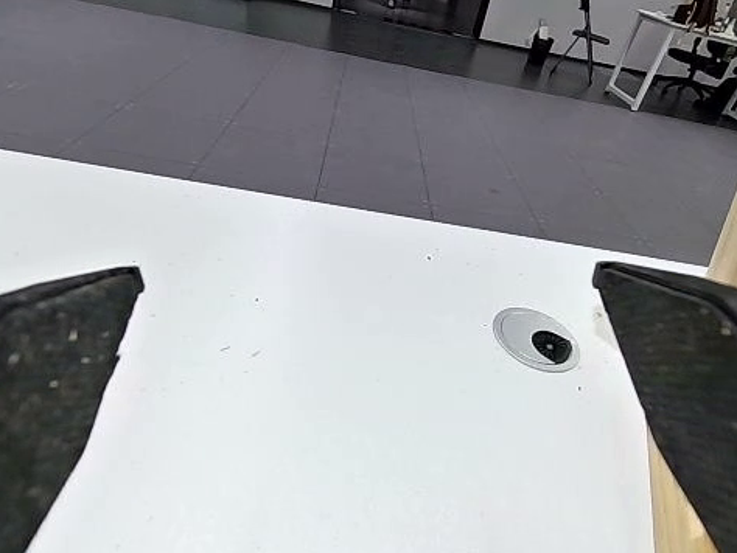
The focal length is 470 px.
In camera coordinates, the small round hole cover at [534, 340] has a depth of 320 millimeters.
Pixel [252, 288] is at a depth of 321 millimeters.
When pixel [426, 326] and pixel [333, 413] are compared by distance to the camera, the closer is pixel [333, 413].
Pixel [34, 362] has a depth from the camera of 70 millimeters.
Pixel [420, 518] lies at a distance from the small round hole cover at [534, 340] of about 153 millimeters.
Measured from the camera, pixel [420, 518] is 215 millimeters away.
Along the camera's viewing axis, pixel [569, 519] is 226 millimeters out.
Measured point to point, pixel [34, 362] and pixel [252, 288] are 253 millimeters apart.
